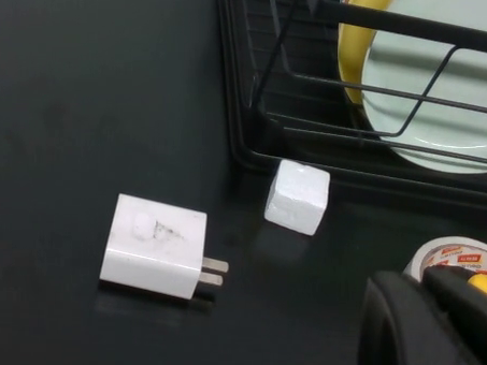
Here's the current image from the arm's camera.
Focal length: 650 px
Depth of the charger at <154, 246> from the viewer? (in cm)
Estimated at 36.1 centimetres.
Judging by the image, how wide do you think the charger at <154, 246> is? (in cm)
About 7.1 centimetres across.
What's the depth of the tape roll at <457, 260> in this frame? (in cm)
The camera is 42.4 centimetres from the tape roll at <457, 260>.
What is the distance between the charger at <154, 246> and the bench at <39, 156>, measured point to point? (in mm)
About 123 millimetres.
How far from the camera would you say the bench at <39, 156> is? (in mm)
Around 441 millimetres.
